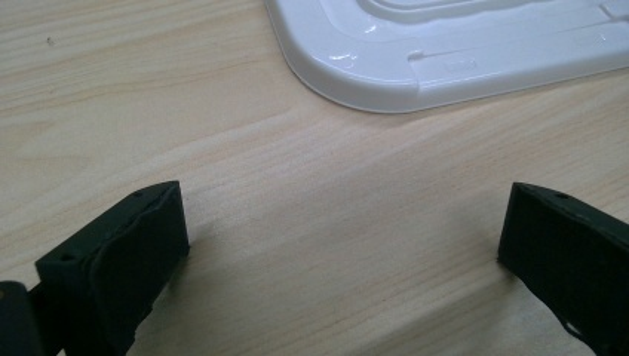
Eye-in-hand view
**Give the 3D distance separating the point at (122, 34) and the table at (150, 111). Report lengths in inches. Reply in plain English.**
It comes to 1.9 inches.

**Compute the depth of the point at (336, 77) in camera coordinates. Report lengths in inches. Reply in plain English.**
Depth: 4.5 inches.

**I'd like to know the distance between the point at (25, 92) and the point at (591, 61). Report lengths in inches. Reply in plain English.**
About 8.7 inches.

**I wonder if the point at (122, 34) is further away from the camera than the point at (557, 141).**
Yes.

